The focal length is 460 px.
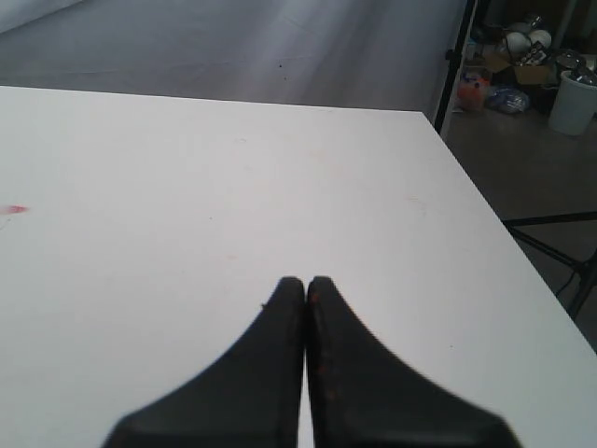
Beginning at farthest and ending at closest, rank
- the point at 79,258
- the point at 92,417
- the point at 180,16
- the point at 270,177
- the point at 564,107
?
the point at 564,107 → the point at 180,16 → the point at 270,177 → the point at 79,258 → the point at 92,417

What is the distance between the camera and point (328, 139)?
23.83 inches

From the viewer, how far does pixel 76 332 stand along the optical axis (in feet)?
1.041

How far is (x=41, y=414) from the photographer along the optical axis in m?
0.268

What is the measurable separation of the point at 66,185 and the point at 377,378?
1.497 ft

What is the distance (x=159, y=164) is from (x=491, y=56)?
3.671 meters

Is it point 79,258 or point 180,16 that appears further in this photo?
point 180,16

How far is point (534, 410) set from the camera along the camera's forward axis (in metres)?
0.303

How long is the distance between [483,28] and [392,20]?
3.049 metres

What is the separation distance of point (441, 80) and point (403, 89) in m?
0.115

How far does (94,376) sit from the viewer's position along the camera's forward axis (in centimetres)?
29.2

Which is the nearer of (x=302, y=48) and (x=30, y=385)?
(x=30, y=385)

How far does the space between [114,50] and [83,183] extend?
758 mm

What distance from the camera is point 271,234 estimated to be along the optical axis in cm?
42.8

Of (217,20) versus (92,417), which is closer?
(92,417)

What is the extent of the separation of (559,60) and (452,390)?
3.695 meters

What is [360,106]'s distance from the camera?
4.314 ft

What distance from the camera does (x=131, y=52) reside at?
1.113 meters

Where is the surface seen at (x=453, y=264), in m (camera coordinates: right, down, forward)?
(0.142, 0.054, 0.419)

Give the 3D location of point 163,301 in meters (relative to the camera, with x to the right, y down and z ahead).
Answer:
(-0.101, 0.072, 0.349)

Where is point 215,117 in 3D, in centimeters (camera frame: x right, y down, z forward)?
(-11.1, -12.0, 62.6)

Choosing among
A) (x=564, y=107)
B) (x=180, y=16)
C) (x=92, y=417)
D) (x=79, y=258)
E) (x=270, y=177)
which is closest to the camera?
(x=92, y=417)

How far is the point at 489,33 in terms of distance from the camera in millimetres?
3782
